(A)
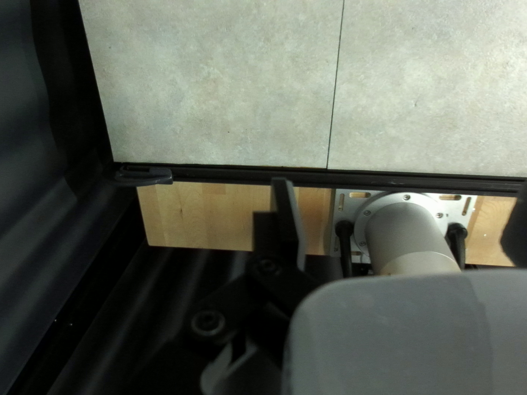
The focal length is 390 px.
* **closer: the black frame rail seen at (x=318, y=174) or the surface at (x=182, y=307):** The black frame rail seen at (x=318, y=174).
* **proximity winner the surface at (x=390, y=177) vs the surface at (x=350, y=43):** The surface at (x=350, y=43).
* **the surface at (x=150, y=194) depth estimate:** 587 millimetres.
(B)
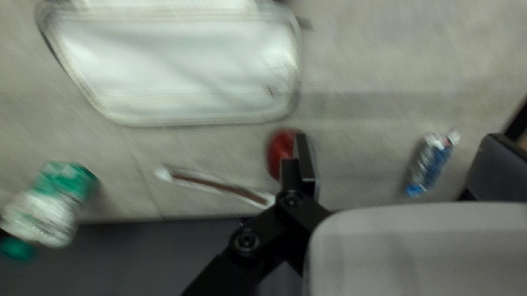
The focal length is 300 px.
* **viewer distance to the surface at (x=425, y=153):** 478 millimetres.
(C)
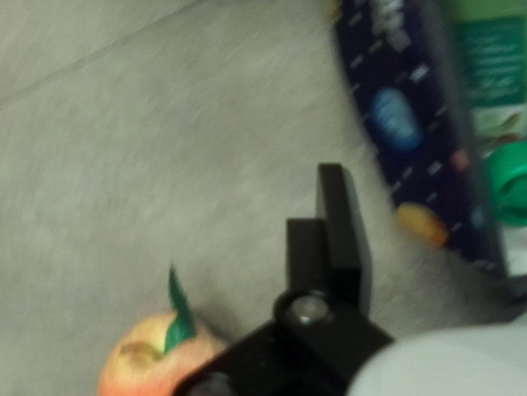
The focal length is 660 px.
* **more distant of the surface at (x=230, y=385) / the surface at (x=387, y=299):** The surface at (x=387, y=299).
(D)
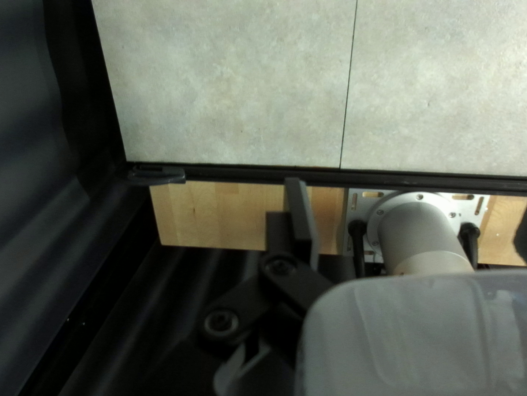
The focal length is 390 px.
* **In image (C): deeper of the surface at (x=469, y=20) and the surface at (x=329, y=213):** The surface at (x=469, y=20).
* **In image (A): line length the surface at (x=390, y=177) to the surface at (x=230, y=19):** 283 millimetres.
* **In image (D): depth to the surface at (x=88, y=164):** 758 millimetres.
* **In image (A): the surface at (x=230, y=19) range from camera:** 446 millimetres.
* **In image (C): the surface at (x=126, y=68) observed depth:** 306 millimetres.
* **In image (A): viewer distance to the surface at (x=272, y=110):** 500 millimetres.
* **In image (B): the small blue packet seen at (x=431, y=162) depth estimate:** 481 millimetres.
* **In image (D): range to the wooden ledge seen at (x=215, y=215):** 602 millimetres.
